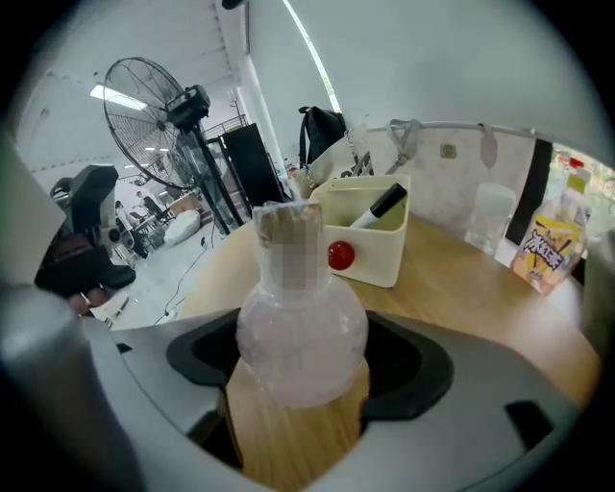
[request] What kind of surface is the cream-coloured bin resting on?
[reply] A wooden table
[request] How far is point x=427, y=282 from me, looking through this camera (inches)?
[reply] 6
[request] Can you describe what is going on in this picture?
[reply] A gripper's two jaws are around a clear, round-bodied bottle at a wooden table. Behind it are a cream-coloured bin holding a marker, and a plastic bottle with a yellow label off to the right. A large fan stands in the background of a bright indoor room.
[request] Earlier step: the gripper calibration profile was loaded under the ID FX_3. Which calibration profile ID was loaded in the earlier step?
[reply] The calibration profile loaded earlier was FX_3.
